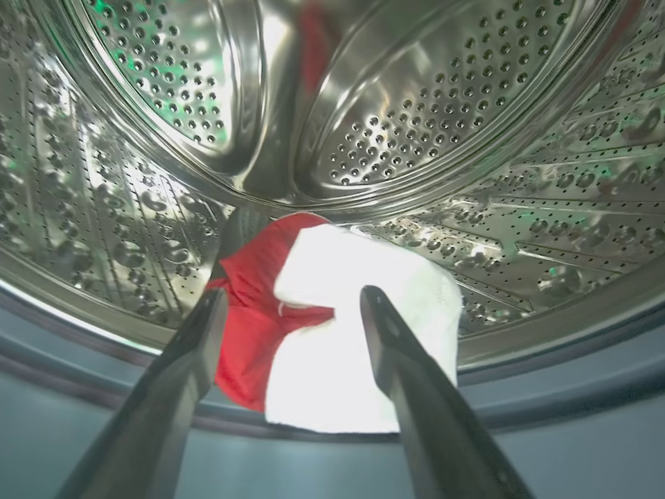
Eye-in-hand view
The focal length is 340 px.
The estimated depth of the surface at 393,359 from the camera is 7.9 cm.
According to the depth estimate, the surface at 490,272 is 31.8 cm from the camera.
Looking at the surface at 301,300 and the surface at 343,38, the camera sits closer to the surface at 301,300.
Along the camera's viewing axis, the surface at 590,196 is 28.7 cm out.
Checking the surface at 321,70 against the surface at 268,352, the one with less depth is the surface at 268,352.
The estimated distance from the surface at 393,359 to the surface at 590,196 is 28.9 cm.
